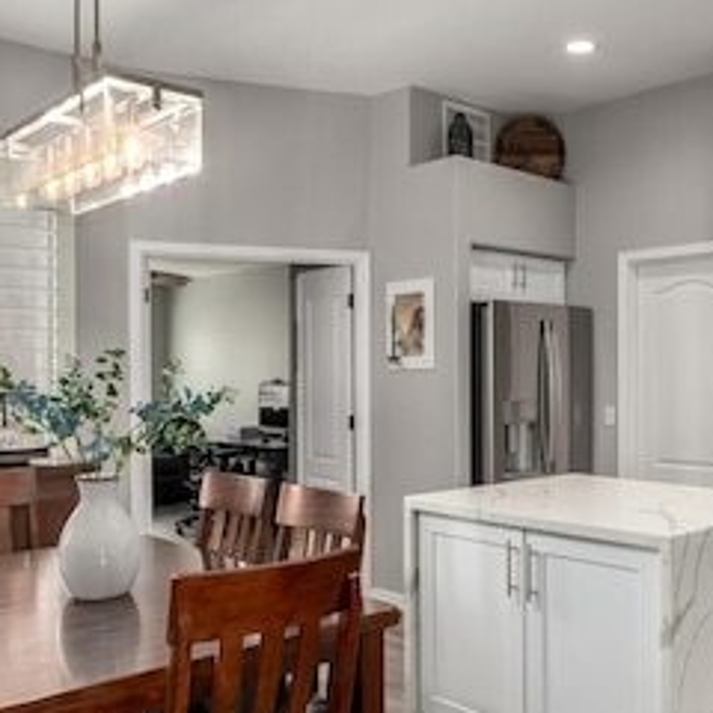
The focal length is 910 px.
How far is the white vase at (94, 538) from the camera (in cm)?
235.4
